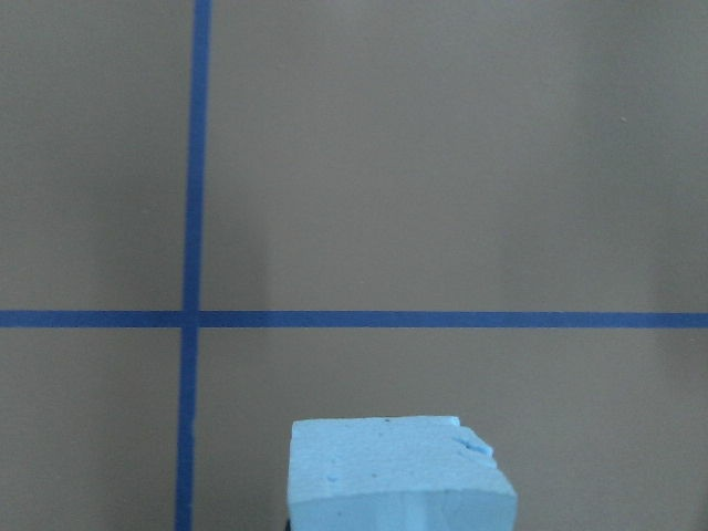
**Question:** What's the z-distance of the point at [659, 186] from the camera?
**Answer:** 332 millimetres.

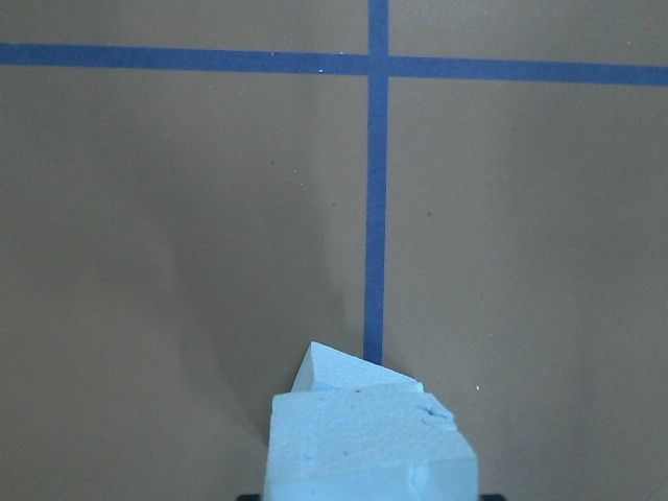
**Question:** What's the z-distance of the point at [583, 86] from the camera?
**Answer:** 249 millimetres.

